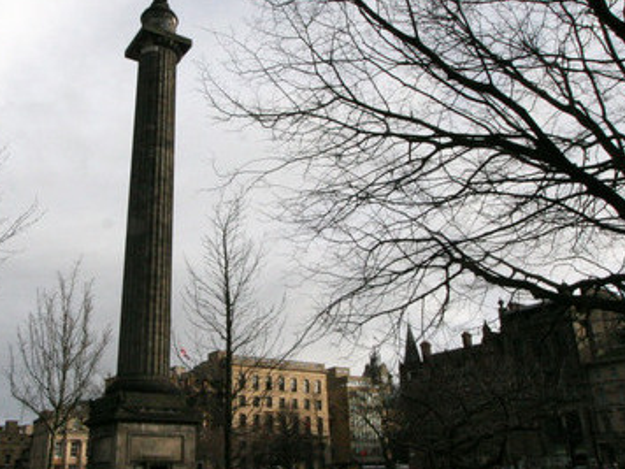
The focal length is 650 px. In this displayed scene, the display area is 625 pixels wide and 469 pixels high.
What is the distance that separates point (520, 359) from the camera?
9298 mm

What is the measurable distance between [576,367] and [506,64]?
7.28 meters

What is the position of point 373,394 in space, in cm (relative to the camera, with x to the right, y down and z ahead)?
(658, 1824, 7461)

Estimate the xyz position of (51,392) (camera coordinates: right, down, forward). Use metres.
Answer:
(-6.17, 3.73, 14.90)

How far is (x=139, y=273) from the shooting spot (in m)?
35.6

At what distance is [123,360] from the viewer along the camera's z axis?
3469cm

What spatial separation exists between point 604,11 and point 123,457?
31432 millimetres

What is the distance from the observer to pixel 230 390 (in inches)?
436

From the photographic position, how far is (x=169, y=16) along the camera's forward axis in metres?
41.8

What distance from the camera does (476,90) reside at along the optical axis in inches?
237

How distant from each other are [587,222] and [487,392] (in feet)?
37.8

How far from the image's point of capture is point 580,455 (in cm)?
7148

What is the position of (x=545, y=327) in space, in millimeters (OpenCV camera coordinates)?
(2448, 1004, 7169)

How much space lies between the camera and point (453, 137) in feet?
20.1

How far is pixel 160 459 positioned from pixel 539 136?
31.4 meters

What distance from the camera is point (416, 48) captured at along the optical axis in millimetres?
6275

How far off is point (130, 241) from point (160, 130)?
687 cm

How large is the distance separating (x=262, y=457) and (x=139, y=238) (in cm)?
4190
